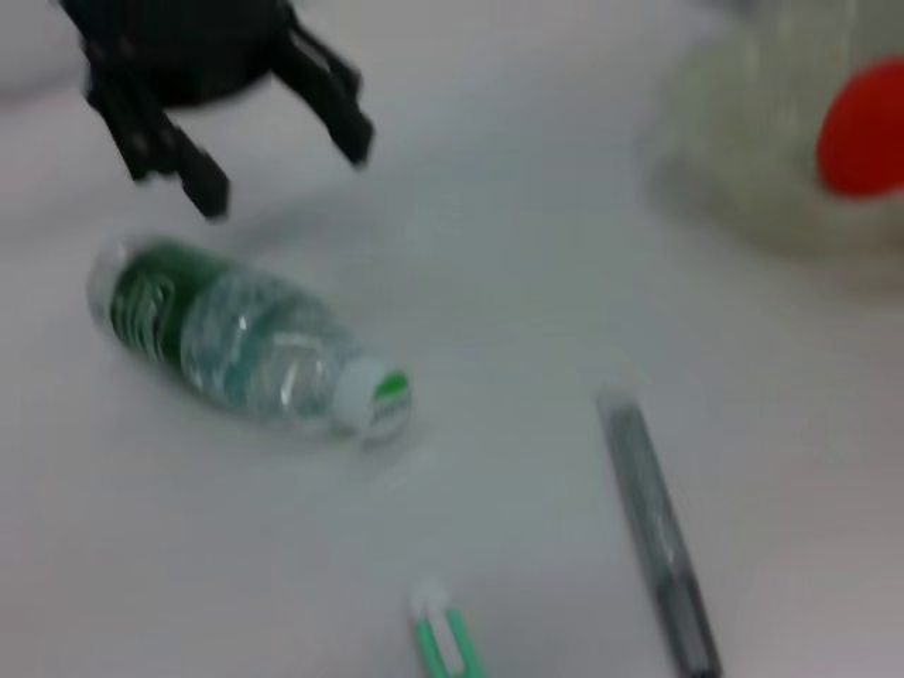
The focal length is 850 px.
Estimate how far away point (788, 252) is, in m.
0.425
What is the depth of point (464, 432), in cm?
36.6
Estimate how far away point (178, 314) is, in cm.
37.4
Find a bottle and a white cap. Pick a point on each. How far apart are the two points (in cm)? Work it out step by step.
Bottle: at (262, 346), depth ≈ 35.6 cm
White cap: at (372, 401), depth ≈ 33.7 cm
Offset across the image ≈ 5.2 cm
Depth offset = 35.6 - 33.7 = 1.9 cm
Straight-line distance = √(offset across the image² + depth offset²) = √(5.2² + 1.9²) = 5.5 cm
